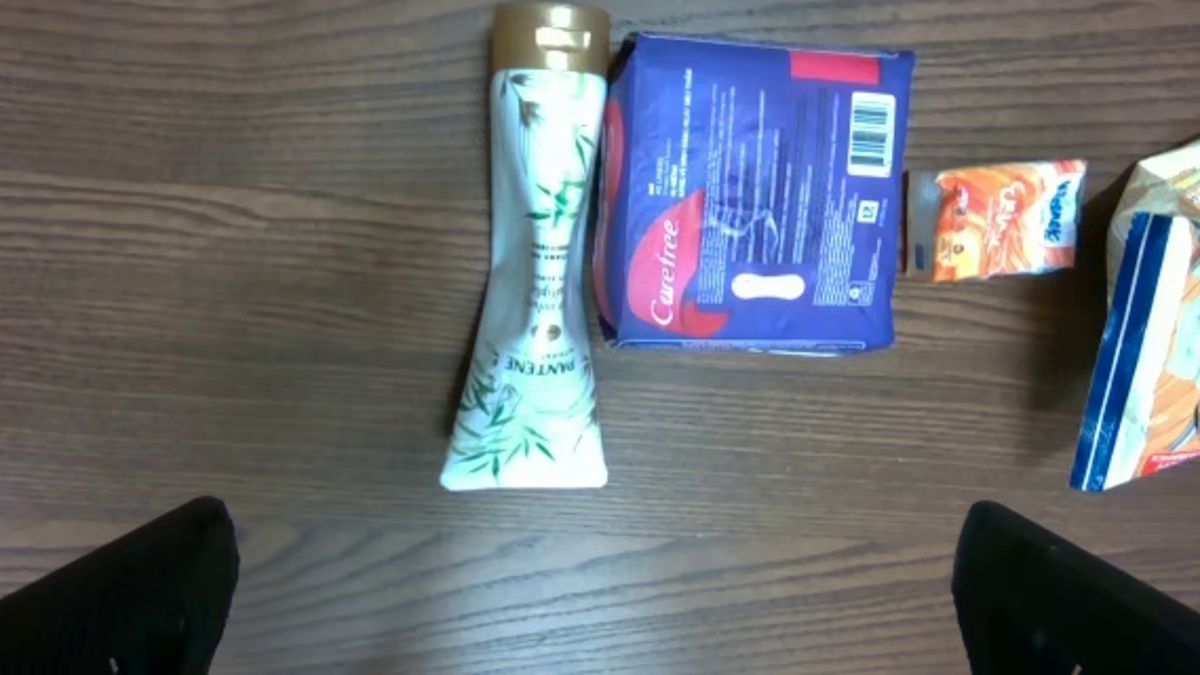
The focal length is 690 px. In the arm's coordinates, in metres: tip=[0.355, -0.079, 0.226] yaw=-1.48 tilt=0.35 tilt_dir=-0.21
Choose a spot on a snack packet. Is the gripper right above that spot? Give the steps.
Snack packet: at (1171, 401)
Spot straight below the gripper: (534, 322)
Gap right in the picture ≈ 0.276 m
Gap up in the picture ≈ -0.035 m
Picture right, in the arm's axes = (cos(yaw), sin(yaw)) = (cos(-1.48), sin(-1.48)) = (0.091, -0.996)
Picture up, in the arm's axes = (-sin(yaw), cos(yaw)) = (0.996, 0.091)
Move = gap right · picture right + gap up · picture up = 0.276 · (0.091, -0.996) + (-0.035) · (0.996, 0.091) = (-0.010, -0.278) m
New position = tip + move = (0.355, -0.079) + (-0.010, -0.278) = (0.345, -0.357) m
Distance to move = √((-0.010)² + (-0.278)²) = 0.278 m
Lined up (within 0.02 m)? 0.278 ≥ 0.02, so no
